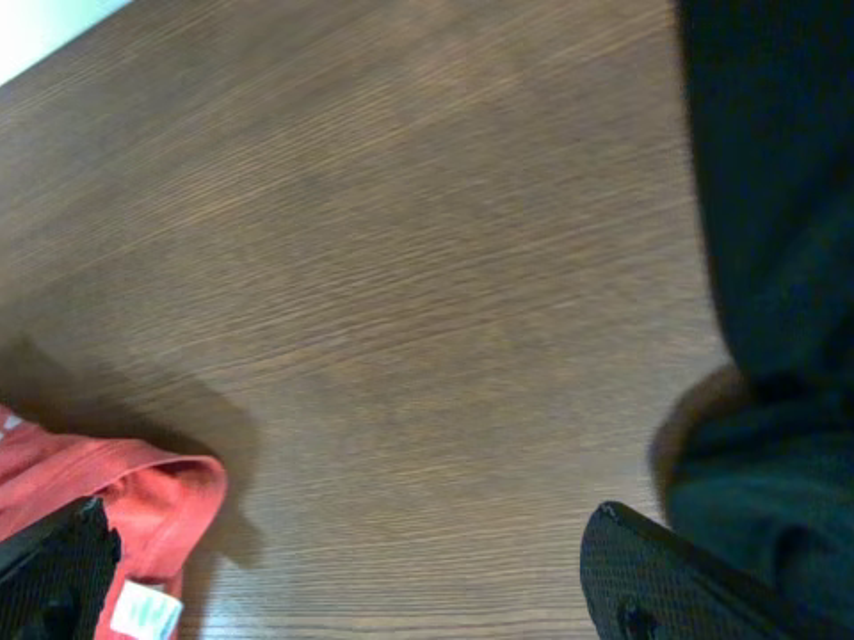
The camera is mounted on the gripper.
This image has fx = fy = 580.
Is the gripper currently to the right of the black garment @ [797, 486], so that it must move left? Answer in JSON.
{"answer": false}
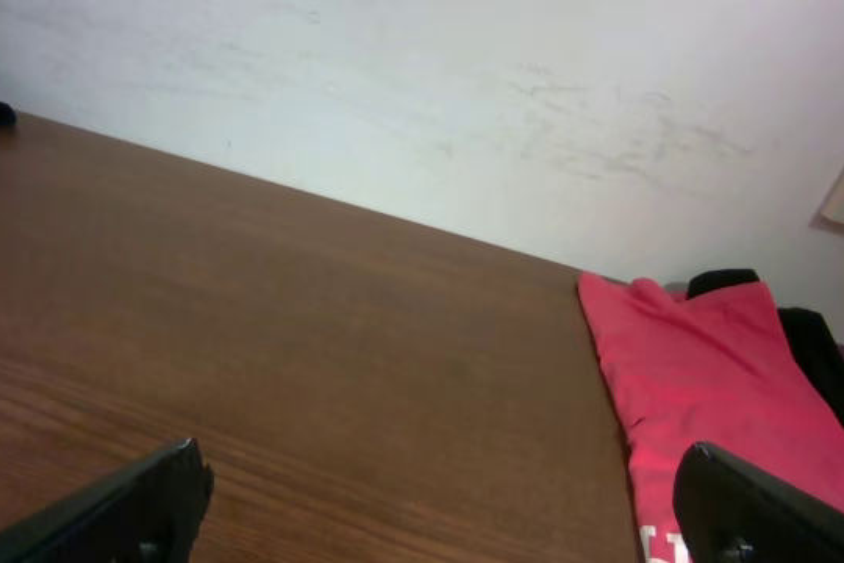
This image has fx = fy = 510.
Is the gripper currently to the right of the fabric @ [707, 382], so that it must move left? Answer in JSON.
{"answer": false}
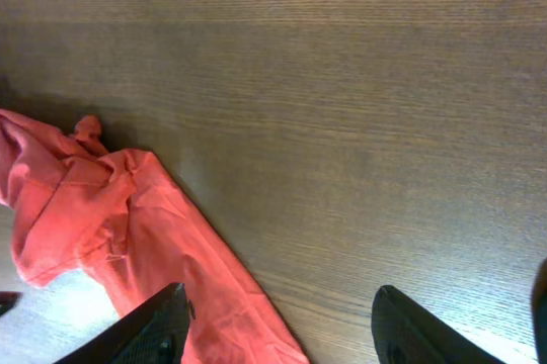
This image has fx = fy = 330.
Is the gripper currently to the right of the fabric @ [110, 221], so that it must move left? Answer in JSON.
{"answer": true}
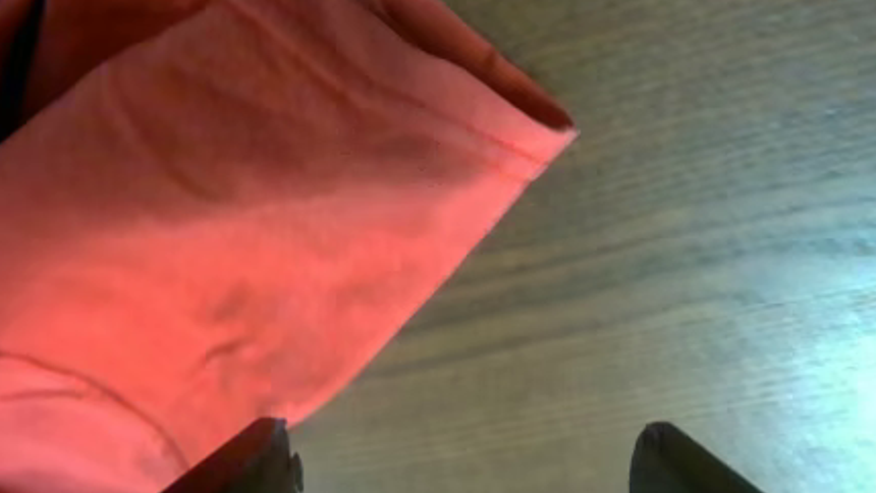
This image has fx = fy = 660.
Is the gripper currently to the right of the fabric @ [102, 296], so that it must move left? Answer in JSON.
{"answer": true}
